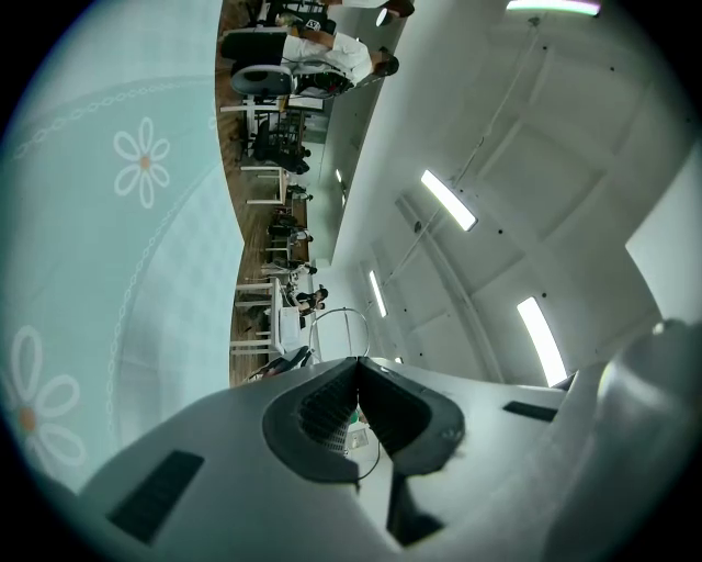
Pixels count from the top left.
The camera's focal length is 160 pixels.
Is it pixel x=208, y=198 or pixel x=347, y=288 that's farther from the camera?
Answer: Pixel x=347, y=288
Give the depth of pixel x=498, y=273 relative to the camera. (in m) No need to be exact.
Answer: 2.1 metres
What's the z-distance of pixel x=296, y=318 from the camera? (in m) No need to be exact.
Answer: 1.9 metres
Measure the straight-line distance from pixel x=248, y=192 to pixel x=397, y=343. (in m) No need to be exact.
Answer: 5.1 metres
